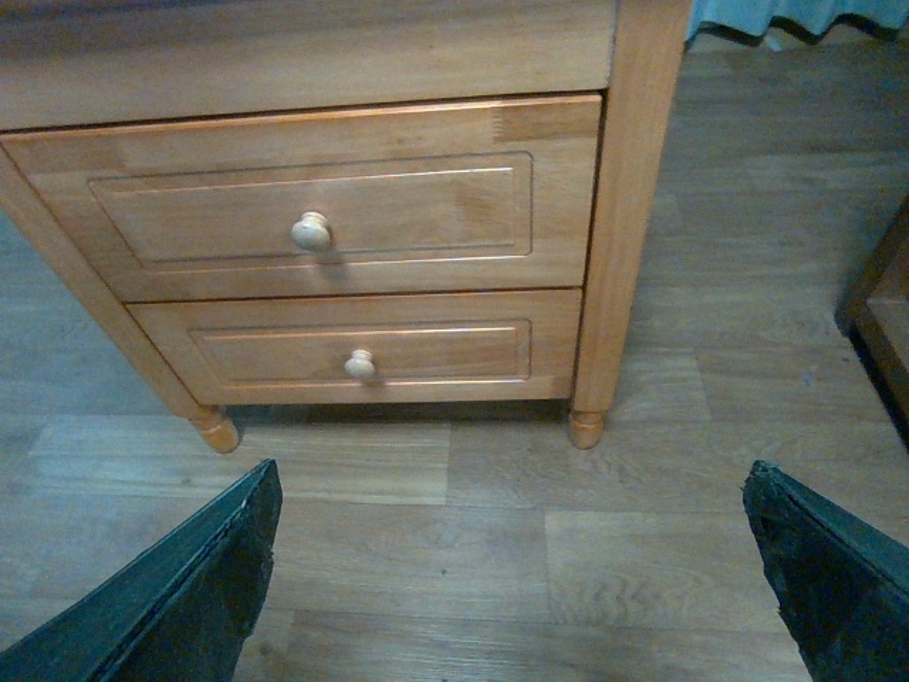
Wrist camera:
What's the forward offset of the small round knob at column 310, row 233 from the fingertips along the tool axis? Round it.
about 11 inches

How far does the small round knob at column 310, row 233 sit to either side of the jaws? Round it.
4 inches to the left

What distance is the drawer at column 443, row 347 from the robot's fingertips? Round it.
about 15 inches

